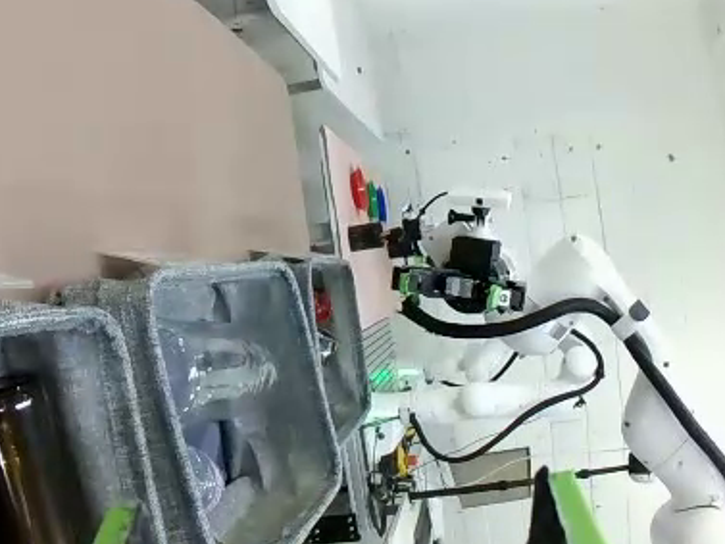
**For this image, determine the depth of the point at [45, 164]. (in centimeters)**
It's 43.6 centimeters away.

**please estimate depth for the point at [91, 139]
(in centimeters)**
I'd say 50.2 centimeters.

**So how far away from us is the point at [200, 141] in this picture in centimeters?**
The camera is 72.3 centimeters from the point at [200, 141].

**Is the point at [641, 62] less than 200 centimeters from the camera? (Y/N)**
N

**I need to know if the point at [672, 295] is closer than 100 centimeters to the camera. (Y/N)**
N

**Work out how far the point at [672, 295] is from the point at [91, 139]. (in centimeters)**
About 352.9 centimeters apart.

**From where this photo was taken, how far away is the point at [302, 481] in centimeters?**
The camera is 64.5 centimeters from the point at [302, 481].

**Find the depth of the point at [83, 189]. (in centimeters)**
About 48.3 centimeters from the camera.

